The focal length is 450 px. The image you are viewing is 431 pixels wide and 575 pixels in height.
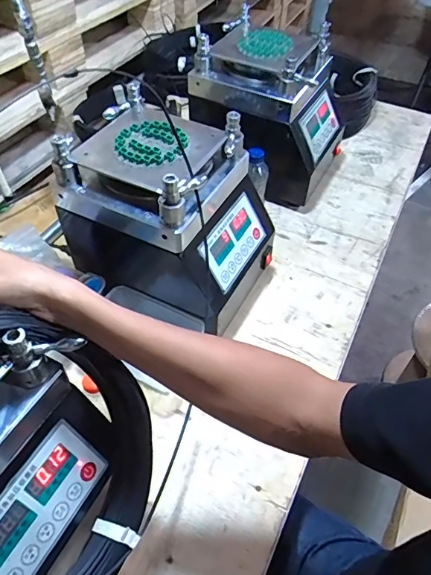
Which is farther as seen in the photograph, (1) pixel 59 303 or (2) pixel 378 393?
(1) pixel 59 303

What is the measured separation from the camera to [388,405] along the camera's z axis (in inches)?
13.16

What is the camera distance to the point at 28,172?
3.775 ft

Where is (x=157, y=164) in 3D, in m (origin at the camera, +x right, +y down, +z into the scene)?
(-0.079, -0.169, 0.614)

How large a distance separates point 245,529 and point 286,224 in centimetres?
60.5

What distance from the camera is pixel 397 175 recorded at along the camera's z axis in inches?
42.40

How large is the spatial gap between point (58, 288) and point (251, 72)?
25.45 inches

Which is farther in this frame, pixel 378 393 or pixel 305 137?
pixel 305 137

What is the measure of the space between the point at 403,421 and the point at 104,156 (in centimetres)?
51.0

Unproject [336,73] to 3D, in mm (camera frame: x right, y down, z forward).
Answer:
(341, -605, 1263)

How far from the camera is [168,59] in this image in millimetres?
1261

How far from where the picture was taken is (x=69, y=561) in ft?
1.590

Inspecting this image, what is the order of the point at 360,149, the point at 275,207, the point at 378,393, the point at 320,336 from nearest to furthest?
the point at 378,393, the point at 320,336, the point at 275,207, the point at 360,149

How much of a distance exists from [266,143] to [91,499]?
71.7 centimetres

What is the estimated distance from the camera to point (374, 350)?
166.5cm

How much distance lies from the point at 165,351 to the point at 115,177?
0.298m

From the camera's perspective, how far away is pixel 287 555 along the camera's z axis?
0.637 m

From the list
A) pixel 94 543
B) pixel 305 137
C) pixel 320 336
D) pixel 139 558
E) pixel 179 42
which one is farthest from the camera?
pixel 179 42

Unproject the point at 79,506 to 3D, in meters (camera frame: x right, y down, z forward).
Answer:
(-0.146, 0.234, 0.477)

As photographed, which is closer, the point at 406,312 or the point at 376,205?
the point at 376,205

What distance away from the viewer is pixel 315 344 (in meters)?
0.759

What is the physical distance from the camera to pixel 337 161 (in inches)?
44.01

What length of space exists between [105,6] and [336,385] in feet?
3.840
